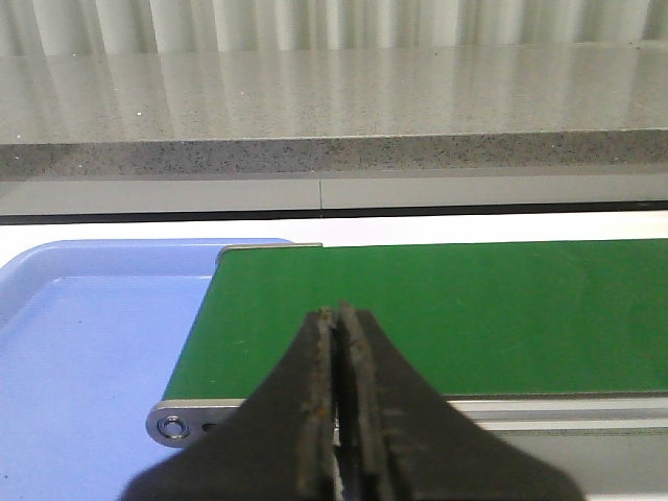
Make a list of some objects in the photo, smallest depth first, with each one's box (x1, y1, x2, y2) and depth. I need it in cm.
1. green board: [164, 240, 668, 400]; 30.0 cm
2. blue plastic tray: [0, 239, 285, 501]; 40.6 cm
3. gray stone slab: [0, 130, 668, 181]; 53.5 cm

